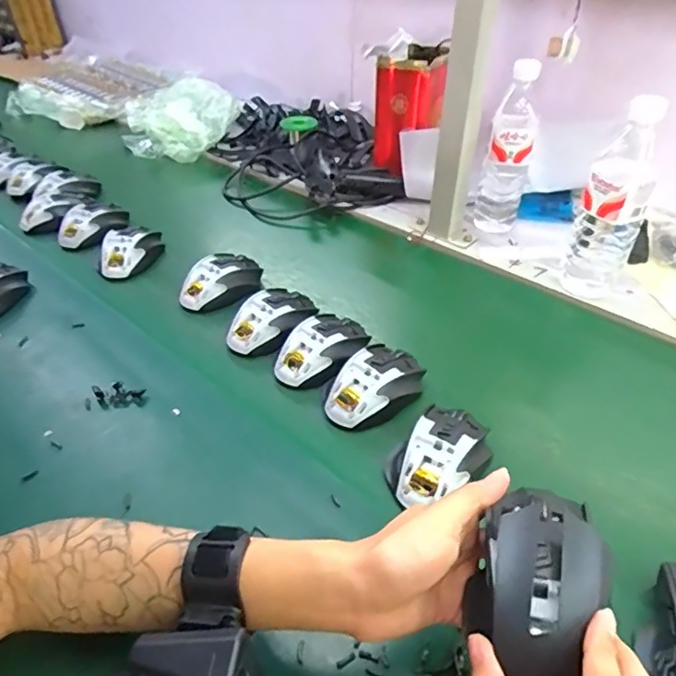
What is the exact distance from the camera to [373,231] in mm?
853

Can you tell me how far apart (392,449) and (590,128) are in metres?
0.62

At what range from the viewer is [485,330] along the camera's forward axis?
0.85 metres

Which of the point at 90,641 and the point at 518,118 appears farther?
the point at 518,118

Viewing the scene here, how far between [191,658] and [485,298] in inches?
26.83

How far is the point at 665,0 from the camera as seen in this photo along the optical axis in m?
0.71

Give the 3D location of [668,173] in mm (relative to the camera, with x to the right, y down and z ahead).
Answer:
(489, -243, 820)

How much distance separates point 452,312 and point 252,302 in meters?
0.37

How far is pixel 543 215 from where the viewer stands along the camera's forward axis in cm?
89.3

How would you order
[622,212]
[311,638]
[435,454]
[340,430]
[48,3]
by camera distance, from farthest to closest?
[48,3], [622,212], [340,430], [435,454], [311,638]

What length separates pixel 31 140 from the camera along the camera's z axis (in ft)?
4.03

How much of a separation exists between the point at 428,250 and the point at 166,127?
0.62 meters

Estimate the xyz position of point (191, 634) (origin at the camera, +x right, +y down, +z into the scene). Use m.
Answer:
(-0.080, 0.161, 0.285)

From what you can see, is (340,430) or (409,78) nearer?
(340,430)

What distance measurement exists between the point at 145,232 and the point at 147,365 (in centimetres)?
28.4

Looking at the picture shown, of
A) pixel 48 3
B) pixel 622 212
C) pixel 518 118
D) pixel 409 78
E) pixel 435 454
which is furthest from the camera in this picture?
pixel 48 3

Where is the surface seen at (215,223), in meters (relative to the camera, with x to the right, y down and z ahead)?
(-0.206, -0.192, 0.898)

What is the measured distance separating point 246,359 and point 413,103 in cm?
51.1

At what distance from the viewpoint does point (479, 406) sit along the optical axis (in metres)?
0.87

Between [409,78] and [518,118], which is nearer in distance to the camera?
[518,118]

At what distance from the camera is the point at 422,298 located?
33.85 inches

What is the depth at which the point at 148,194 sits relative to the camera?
41.57 inches

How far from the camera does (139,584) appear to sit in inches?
12.42
